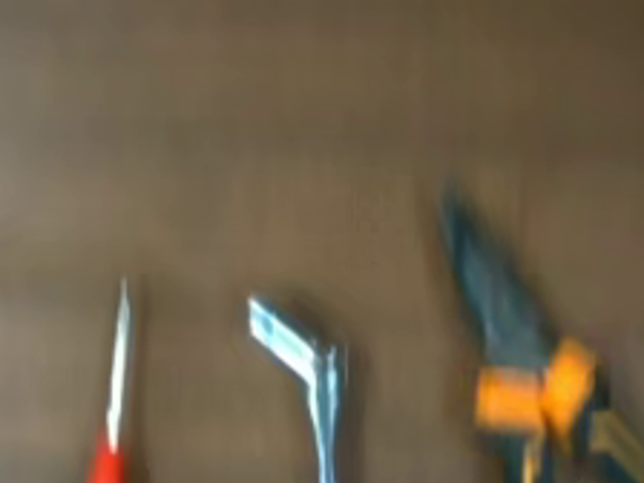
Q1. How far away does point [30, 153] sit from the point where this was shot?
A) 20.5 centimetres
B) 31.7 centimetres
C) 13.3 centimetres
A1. B

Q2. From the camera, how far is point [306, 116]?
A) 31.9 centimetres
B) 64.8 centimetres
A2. A

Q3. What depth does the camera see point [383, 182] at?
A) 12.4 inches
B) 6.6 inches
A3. A

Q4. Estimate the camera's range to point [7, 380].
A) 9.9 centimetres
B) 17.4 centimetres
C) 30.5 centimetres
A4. C

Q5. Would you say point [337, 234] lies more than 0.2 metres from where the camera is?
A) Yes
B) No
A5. A

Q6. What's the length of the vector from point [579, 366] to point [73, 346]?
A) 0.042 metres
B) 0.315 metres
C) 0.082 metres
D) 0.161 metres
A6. D

